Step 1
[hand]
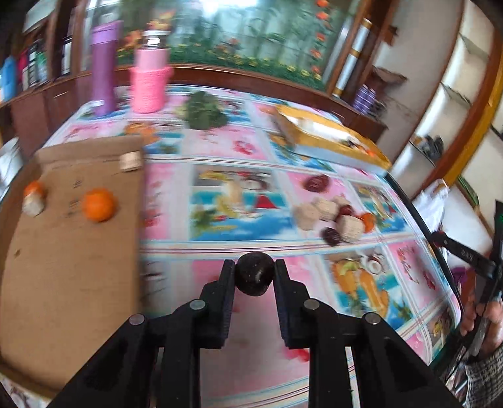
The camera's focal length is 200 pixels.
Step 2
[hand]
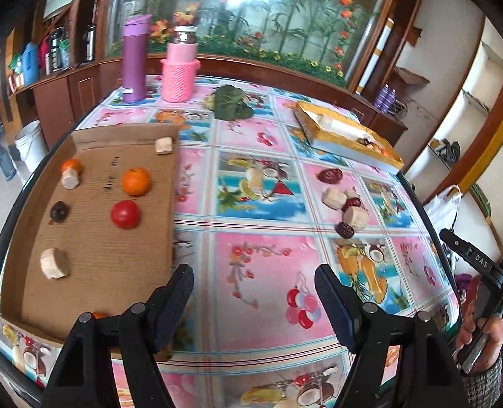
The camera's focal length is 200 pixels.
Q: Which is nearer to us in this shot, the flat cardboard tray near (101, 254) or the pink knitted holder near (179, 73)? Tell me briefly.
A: It looks like the flat cardboard tray is nearer.
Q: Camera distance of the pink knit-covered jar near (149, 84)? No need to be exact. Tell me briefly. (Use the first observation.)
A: Estimated at 319 mm.
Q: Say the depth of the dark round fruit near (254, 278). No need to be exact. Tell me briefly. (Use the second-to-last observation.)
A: Depth: 107 mm.
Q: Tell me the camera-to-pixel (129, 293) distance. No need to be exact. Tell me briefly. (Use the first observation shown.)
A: Roughly 136 mm from the viewpoint.
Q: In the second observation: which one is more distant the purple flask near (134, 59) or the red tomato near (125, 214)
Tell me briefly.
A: That would be the purple flask.
